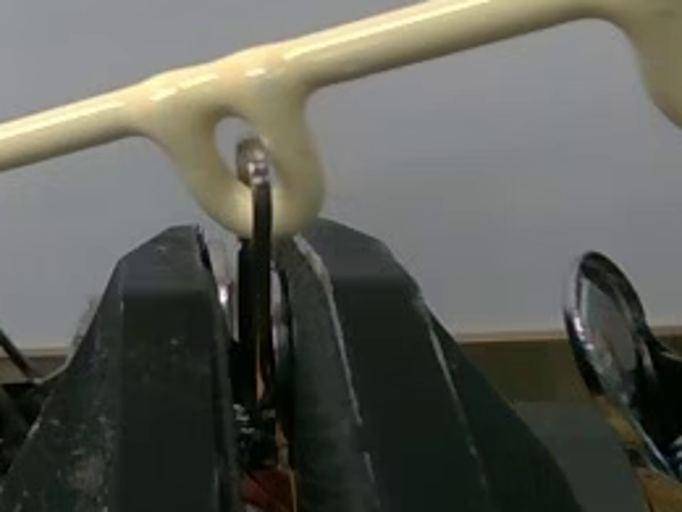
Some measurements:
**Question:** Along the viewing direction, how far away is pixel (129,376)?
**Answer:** 72 millimeters

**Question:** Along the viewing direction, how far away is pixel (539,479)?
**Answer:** 72 millimeters

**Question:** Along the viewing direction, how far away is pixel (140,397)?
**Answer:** 70 millimeters

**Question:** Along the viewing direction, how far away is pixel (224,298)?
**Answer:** 90 millimeters

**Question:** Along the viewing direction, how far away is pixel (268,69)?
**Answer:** 94 millimeters

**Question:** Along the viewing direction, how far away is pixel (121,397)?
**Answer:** 70 millimeters

